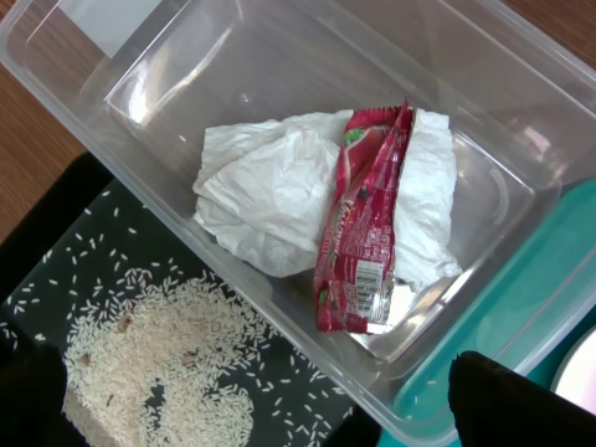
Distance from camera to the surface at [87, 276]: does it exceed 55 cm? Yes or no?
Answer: No
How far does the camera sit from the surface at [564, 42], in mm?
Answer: 305 mm
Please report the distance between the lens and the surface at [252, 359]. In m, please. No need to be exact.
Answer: 0.29 m
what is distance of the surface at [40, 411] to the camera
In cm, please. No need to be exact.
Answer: 8 cm
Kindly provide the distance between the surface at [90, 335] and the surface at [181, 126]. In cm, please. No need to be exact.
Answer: 17 cm
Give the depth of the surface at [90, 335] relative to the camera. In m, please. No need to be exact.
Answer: 0.29 m
